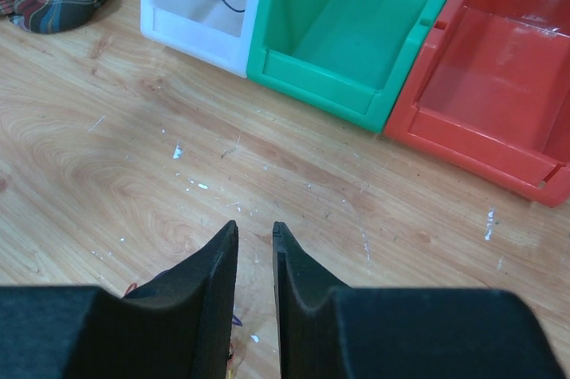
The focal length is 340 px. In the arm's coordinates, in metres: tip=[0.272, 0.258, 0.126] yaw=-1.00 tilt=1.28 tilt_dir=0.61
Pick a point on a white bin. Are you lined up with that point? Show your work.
White bin: at (192, 24)
Going straight down, the gripper lands at: (283, 273)
Error right in the picture ≈ -0.071 m
Error up in the picture ≈ 0.205 m
Picture right, in the arm's axes = (cos(yaw), sin(yaw)) = (cos(-1.00), sin(-1.00)) = (0.540, -0.841)
Picture up, in the arm's axes = (-sin(yaw), cos(yaw)) = (0.841, 0.540)
Move = error right · picture right + error up · picture up = -0.071 · (0.540, -0.841) + 0.205 · (0.841, 0.540) = (0.134, 0.170) m
New position = tip + move = (0.272, 0.258) + (0.134, 0.170) = (0.406, 0.428) m
Length of the move = √(0.134² + 0.170²) = 0.216 m
Lined up (within 0.02 m)? 0.216 ≥ 0.02, so no
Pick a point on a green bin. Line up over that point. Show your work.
Green bin: at (336, 46)
Going straight down, the gripper lands at: (283, 273)
Error right in the picture ≈ 0.053 m
Error up in the picture ≈ 0.205 m
Picture right, in the arm's axes = (cos(yaw), sin(yaw)) = (cos(-1.00), sin(-1.00)) = (0.540, -0.841)
Picture up, in the arm's axes = (-sin(yaw), cos(yaw)) = (0.841, 0.540)
Move = error right · picture right + error up · picture up = 0.053 · (0.540, -0.841) + 0.205 · (0.841, 0.540) = (0.201, 0.066) m
New position = tip + move = (0.272, 0.258) + (0.201, 0.066) = (0.473, 0.324) m
Length of the move = √(0.201² + 0.066²) = 0.212 m
Lined up before moving (within 0.02 m)? 0.212 ≥ 0.02, so no
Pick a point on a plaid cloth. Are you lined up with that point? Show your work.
Plaid cloth: at (44, 14)
Going straight down, the gripper lands at: (283, 273)
Error right in the picture ≈ -0.259 m
Error up in the picture ≈ 0.282 m
Picture right, in the arm's axes = (cos(yaw), sin(yaw)) = (cos(-1.00), sin(-1.00)) = (0.540, -0.841)
Picture up, in the arm's axes = (-sin(yaw), cos(yaw)) = (0.841, 0.540)
Move = error right · picture right + error up · picture up = -0.259 · (0.540, -0.841) + 0.282 · (0.841, 0.540) = (0.097, 0.370) m
New position = tip + move = (0.272, 0.258) + (0.097, 0.370) = (0.369, 0.628) m
Length of the move = √(0.097² + 0.370²) = 0.383 m
Lined up (within 0.02 m)? 0.383 ≥ 0.02, so no
